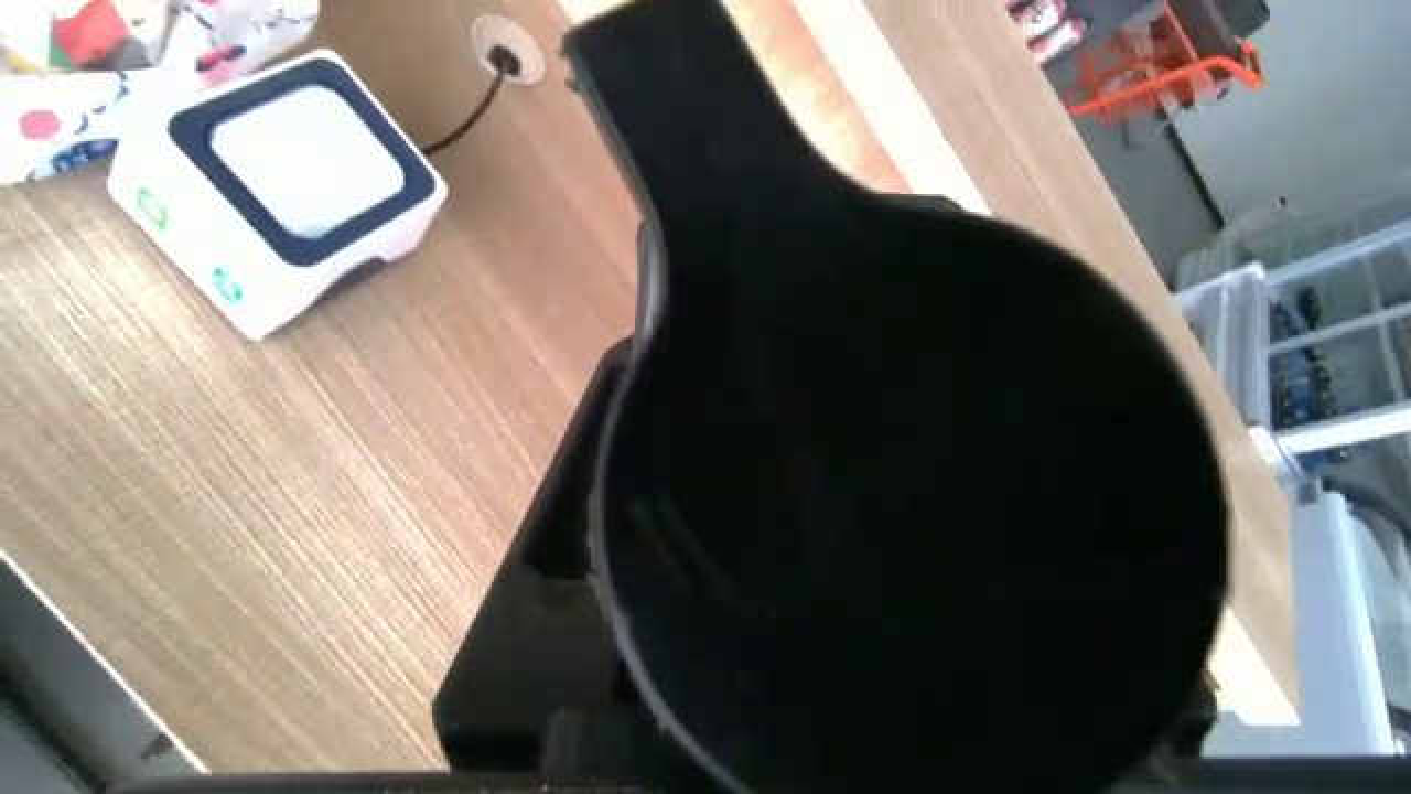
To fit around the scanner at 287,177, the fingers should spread 12.2 centimeters.
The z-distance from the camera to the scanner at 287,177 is 32.5 centimeters.
